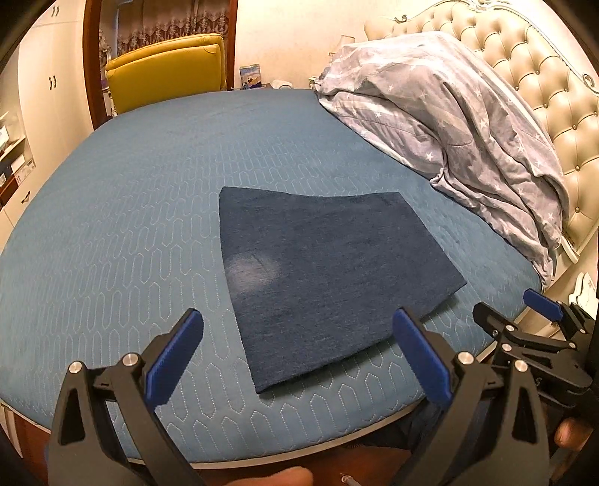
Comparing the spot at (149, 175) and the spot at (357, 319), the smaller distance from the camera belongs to the spot at (357, 319).
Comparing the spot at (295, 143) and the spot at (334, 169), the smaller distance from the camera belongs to the spot at (334, 169).
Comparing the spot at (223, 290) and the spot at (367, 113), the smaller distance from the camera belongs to the spot at (223, 290).
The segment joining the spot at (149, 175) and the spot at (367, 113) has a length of 72 centimetres.
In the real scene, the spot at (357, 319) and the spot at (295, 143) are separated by 56 centimetres, point to point.
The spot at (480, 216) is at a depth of 49 centimetres.
